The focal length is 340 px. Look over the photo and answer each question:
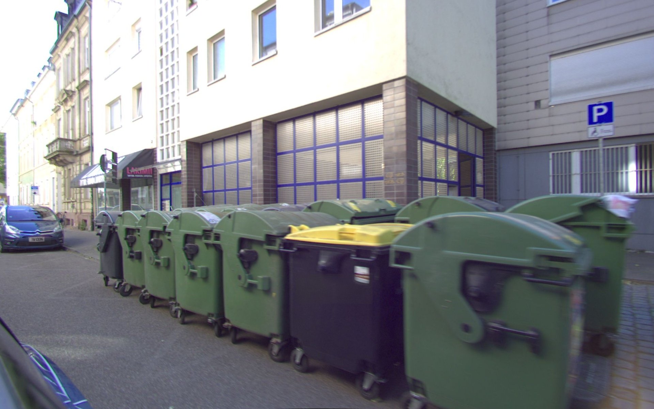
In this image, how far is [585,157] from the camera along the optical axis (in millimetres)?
9493

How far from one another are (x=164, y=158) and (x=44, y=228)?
15.2ft

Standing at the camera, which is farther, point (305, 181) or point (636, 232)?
point (305, 181)

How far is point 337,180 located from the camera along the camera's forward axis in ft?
26.7

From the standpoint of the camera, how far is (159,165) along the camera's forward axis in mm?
11837

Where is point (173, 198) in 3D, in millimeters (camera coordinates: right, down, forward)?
(-5775, -184, 13235)

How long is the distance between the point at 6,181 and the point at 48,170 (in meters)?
27.4

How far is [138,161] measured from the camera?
44.5 feet

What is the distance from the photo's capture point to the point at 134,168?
1340 cm

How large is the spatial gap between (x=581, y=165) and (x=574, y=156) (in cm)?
31

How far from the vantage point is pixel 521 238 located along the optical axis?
1.79m

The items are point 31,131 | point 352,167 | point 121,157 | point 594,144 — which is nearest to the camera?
point 352,167

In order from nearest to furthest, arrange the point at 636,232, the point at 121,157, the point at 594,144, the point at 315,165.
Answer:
the point at 636,232, the point at 315,165, the point at 594,144, the point at 121,157

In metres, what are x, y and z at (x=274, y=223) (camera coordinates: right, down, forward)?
(-0.43, 0.17, 3.11)

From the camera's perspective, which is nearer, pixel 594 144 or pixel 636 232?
pixel 636 232

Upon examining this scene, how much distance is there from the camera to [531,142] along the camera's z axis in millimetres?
10159

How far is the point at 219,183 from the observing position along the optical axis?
11703 millimetres

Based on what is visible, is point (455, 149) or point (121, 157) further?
point (121, 157)

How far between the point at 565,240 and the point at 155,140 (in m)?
14.7

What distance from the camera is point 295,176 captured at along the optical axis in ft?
29.7

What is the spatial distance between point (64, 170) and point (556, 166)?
28173mm

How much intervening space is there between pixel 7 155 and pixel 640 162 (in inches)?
2499

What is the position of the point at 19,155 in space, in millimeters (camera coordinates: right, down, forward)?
(-34456, -5231, 38725)
